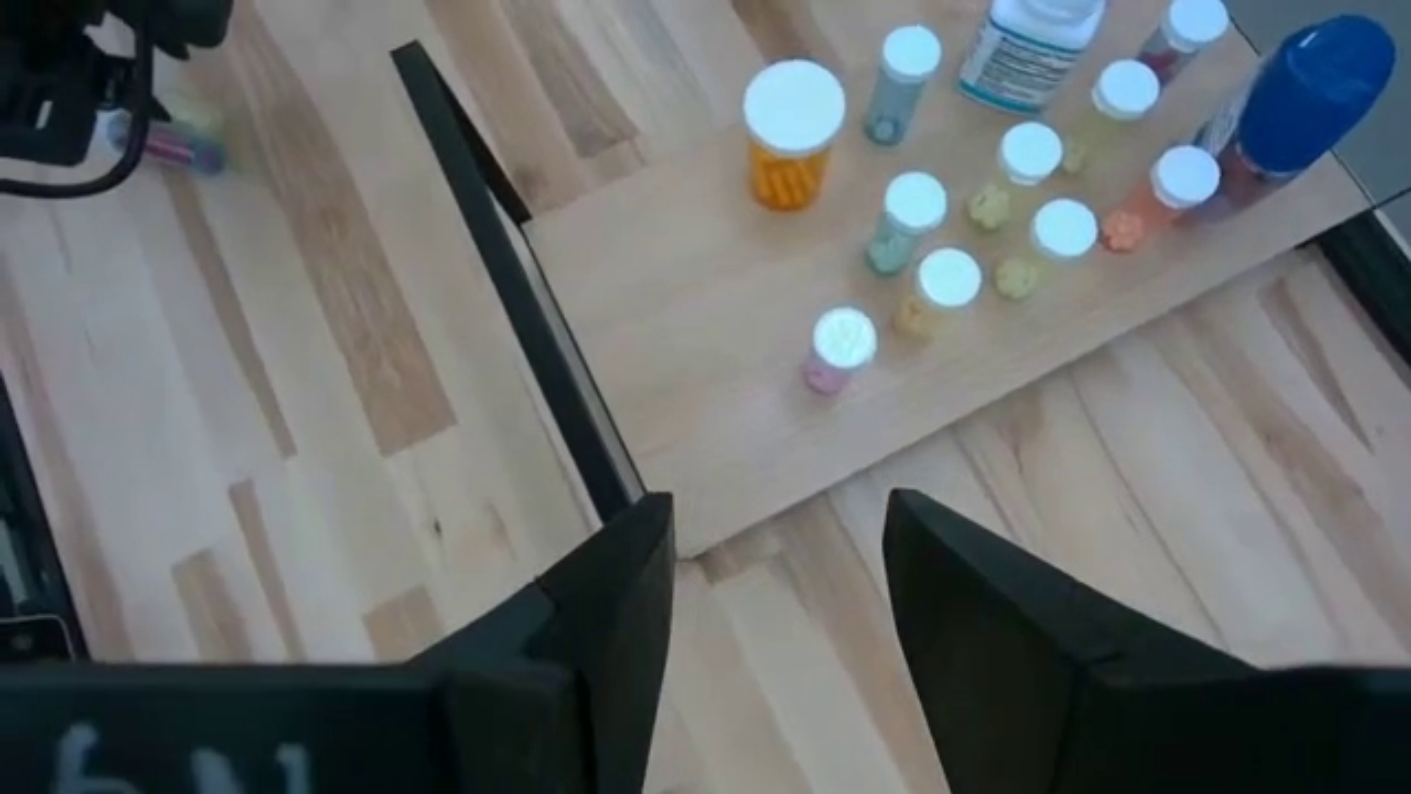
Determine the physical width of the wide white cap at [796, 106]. 4.6 centimetres
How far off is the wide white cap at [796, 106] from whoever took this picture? 31.7 centimetres
